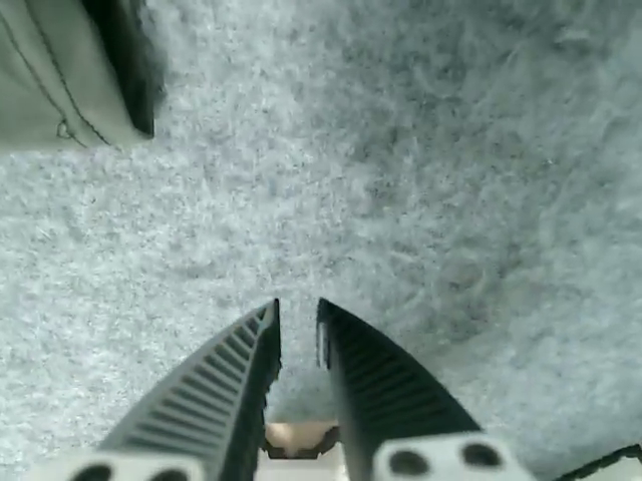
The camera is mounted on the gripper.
I want to know how far pixel column 236, row 227 is from the camera. Round it.
Answer:
16 centimeters.
I want to know how far pixel column 260, row 207 is from the camera. Round it.
Answer:
15 centimeters.
I want to know how far pixel column 390, row 397 is from the camera. Round it.
Answer:
9 centimeters.
I want to know how far pixel column 50, row 117 is from the camera. Round it.
Answer:
11 centimeters.
I want to know how far pixel column 554, row 352 is from the camera. Round it.
Answer:
21 centimeters.
I want to know how far pixel column 26, row 264 is from the camera. Round it.
Answer:
16 centimeters.
Say the depth of pixel column 601, row 25. Round it.
Answer:
12 centimeters.
distance pixel column 26, row 264 and pixel column 50, row 117
Round it.
Answer:
7 centimeters.
